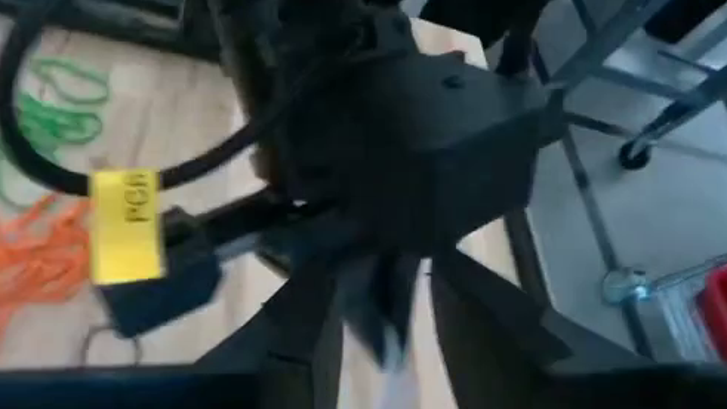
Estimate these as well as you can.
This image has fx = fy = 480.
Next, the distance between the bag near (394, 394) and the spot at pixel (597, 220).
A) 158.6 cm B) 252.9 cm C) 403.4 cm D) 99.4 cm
A)

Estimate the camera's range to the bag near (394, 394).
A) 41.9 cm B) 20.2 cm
A)

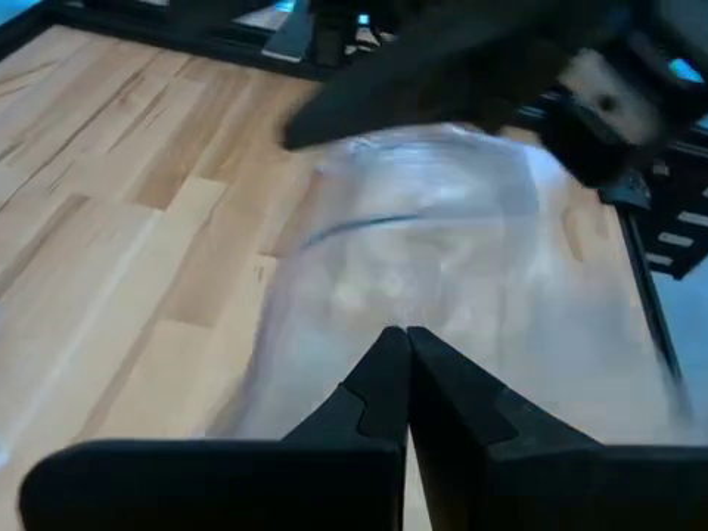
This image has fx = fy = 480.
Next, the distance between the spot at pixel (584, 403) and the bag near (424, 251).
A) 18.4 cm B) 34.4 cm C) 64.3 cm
A)

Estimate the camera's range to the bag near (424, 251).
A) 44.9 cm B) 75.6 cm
A)

